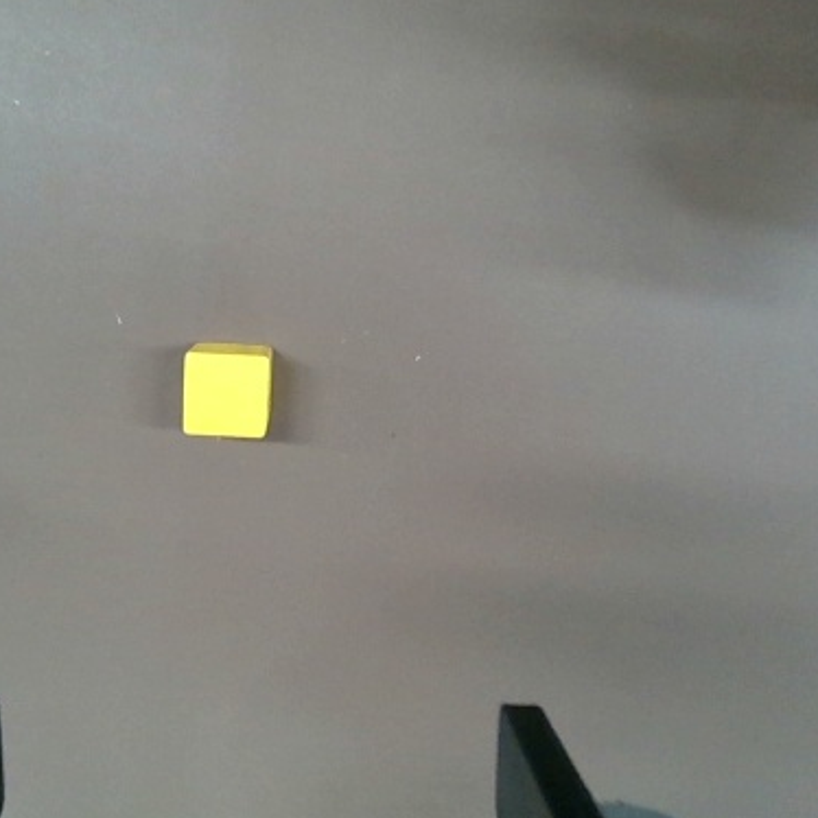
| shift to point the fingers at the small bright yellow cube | Left 0.039 metres; up 0.045 metres |
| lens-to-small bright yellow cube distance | 0.500 metres |
